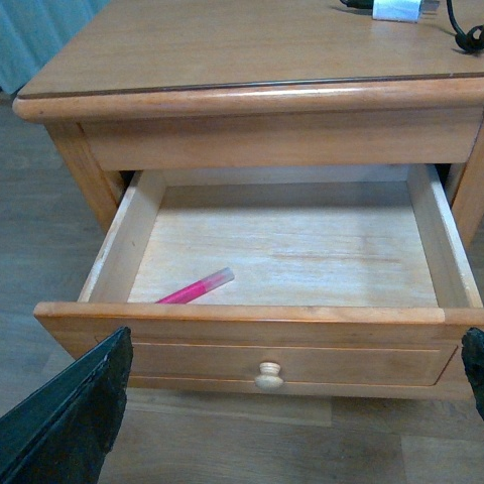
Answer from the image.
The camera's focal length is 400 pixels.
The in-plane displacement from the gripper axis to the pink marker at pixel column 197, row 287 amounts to 7.3 centimeters left and 18.6 centimeters down.
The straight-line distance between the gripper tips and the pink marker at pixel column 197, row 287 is 34.3 centimeters.
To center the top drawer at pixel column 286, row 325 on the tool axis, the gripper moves 1.3 centimeters right and 12.5 centimeters down.
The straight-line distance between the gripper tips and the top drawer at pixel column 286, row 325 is 19.4 centimeters.
